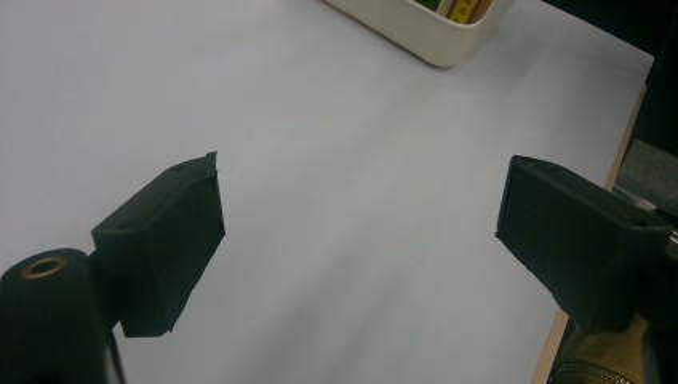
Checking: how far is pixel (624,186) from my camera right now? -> 1.228 m
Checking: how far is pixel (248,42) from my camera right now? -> 0.311 m
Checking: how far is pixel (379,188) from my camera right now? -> 0.247 m
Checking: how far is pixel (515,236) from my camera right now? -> 0.094 m
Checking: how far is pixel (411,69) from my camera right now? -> 0.324 m
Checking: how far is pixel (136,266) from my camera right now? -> 0.066 m
